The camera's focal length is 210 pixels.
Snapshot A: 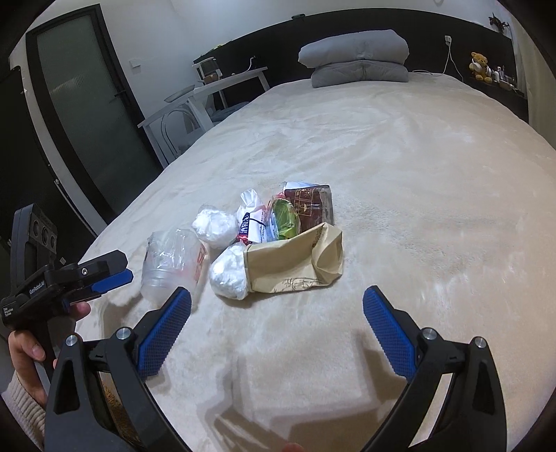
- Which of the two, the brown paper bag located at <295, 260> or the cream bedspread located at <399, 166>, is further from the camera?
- The more distant is the cream bedspread.
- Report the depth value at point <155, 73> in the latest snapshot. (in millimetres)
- 1203 millimetres or so.
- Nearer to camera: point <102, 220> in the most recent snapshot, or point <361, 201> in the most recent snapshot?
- It's point <361, 201> in the most recent snapshot.
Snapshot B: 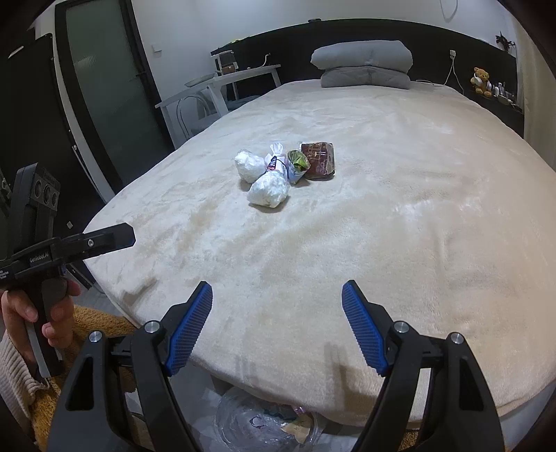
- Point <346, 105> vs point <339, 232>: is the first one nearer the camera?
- Nope
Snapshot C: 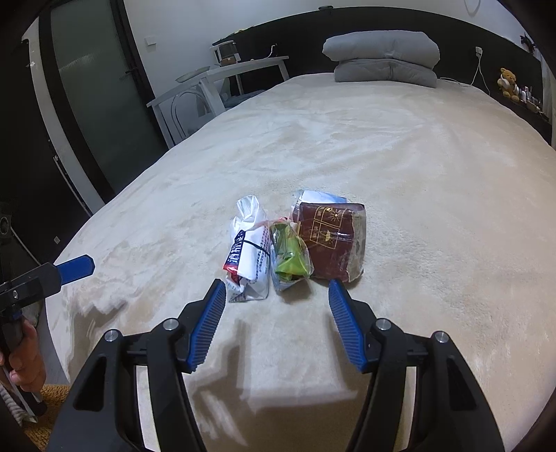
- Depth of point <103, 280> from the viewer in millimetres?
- That's 210 millimetres.
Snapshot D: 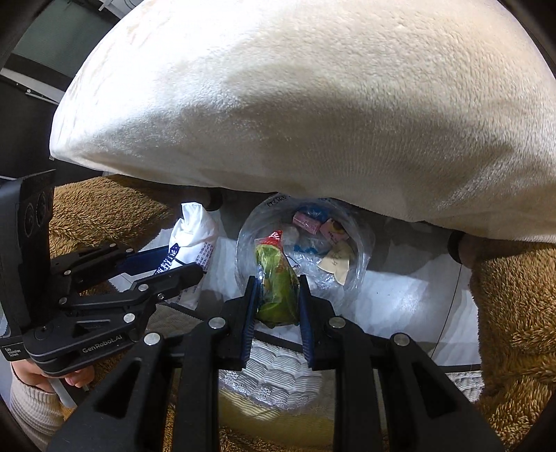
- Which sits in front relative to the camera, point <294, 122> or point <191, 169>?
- Point <294, 122> is nearer the lens.
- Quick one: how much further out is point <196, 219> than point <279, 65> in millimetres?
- It's 79 millimetres deeper.
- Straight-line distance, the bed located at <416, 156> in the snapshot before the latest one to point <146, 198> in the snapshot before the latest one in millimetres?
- 473 millimetres or so.
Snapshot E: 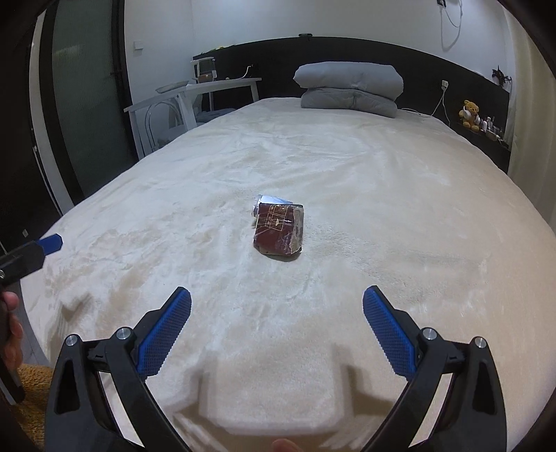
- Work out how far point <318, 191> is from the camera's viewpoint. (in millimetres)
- 330 millimetres from the camera.
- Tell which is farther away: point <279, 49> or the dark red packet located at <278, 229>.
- Probably point <279, 49>.
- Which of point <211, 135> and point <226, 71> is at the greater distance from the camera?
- Point <226, 71>, it's more distant.
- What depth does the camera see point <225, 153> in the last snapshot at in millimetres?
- Around 514 millimetres.
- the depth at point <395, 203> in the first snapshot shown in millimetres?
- 228 millimetres.
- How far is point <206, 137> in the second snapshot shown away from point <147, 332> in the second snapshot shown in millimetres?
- Roughly 777 millimetres.
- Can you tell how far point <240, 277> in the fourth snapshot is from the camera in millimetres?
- Maybe 415 millimetres.
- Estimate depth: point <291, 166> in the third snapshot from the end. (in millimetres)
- 290 millimetres from the camera.
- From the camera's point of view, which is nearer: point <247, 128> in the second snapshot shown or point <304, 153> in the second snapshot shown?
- Point <304, 153> in the second snapshot shown is closest.
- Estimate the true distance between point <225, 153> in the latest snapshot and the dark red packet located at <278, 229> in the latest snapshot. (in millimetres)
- The distance is about 365 millimetres.
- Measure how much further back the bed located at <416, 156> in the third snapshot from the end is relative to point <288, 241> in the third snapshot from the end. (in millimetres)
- By about 91 millimetres.
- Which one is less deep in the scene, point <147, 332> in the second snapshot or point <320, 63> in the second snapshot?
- It's point <147, 332> in the second snapshot.
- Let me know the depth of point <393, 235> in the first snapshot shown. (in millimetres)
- It's 201 millimetres away.
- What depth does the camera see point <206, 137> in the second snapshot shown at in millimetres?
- Roughly 710 millimetres.
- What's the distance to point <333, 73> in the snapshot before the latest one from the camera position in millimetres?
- It's roughly 65 millimetres from the lens.
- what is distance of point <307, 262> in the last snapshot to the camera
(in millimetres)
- About 235 millimetres.
